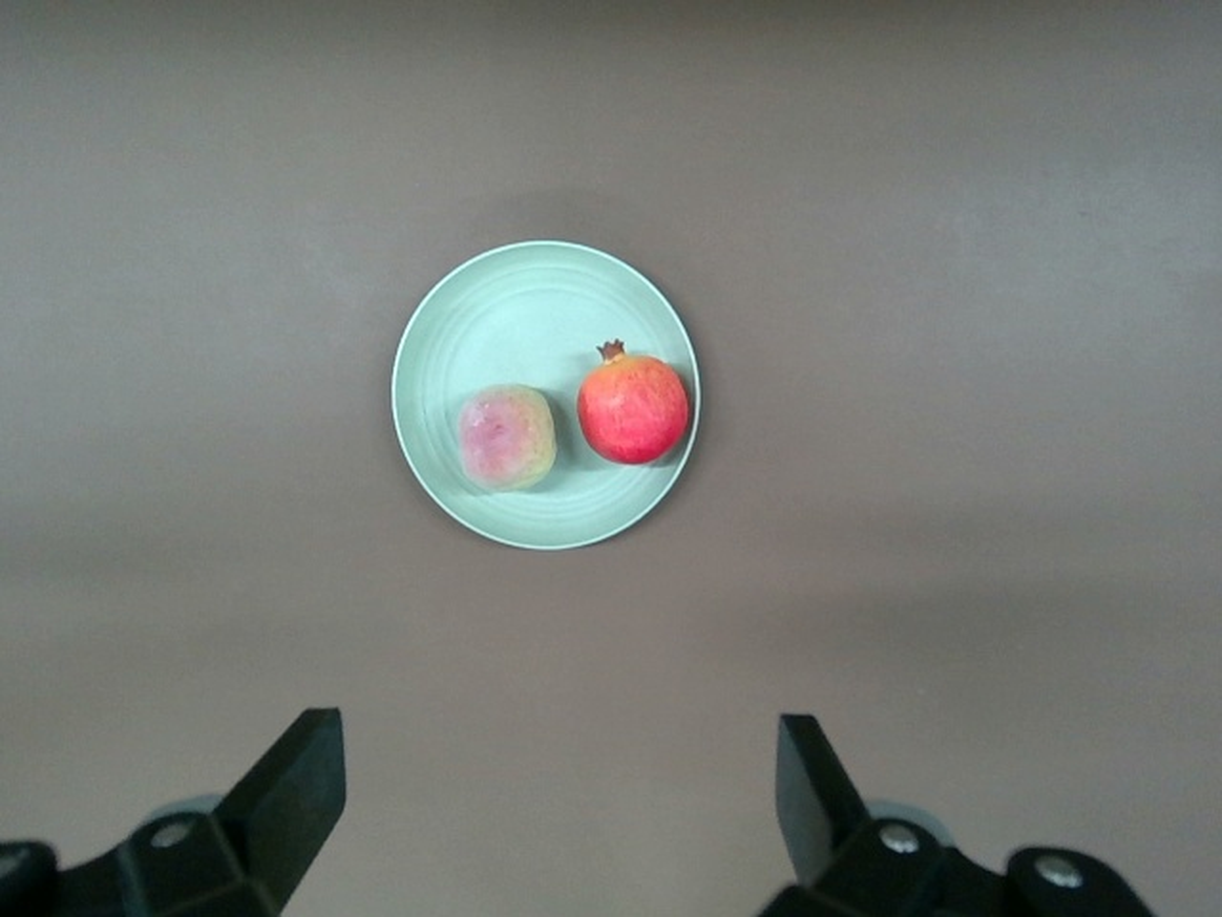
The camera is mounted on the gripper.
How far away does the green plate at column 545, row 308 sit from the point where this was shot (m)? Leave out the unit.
0.552
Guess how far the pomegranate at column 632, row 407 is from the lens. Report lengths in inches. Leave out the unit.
19.4
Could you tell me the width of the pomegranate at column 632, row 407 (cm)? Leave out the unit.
8.0
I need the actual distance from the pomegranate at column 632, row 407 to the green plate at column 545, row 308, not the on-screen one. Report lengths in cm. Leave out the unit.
11.8
